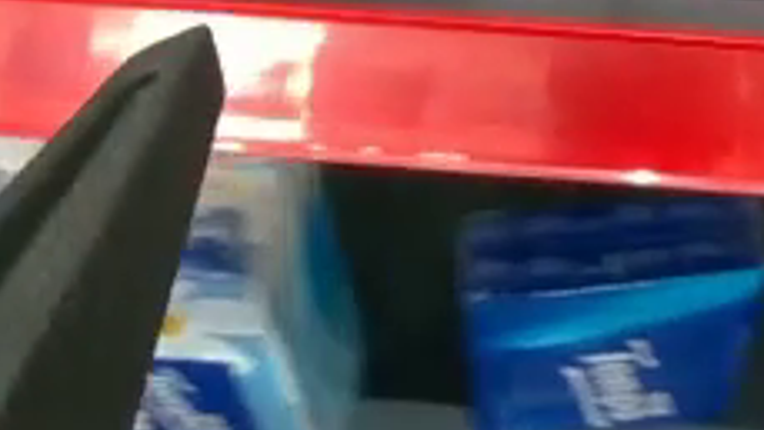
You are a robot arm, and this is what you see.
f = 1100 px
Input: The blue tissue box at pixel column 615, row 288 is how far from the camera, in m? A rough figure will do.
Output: 0.47
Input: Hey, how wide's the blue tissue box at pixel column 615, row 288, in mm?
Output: 129
